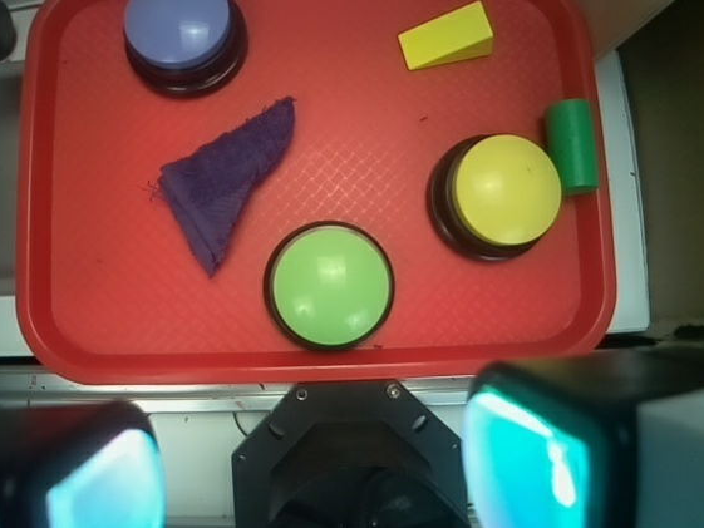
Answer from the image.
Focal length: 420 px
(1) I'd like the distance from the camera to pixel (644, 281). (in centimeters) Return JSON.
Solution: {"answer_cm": 32.1}
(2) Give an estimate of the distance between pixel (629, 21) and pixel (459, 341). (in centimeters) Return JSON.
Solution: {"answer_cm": 24.4}
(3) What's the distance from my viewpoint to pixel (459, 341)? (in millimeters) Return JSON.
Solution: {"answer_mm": 293}
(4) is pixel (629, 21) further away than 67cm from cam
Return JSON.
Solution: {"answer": false}
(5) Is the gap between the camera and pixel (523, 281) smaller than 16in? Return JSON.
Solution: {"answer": true}
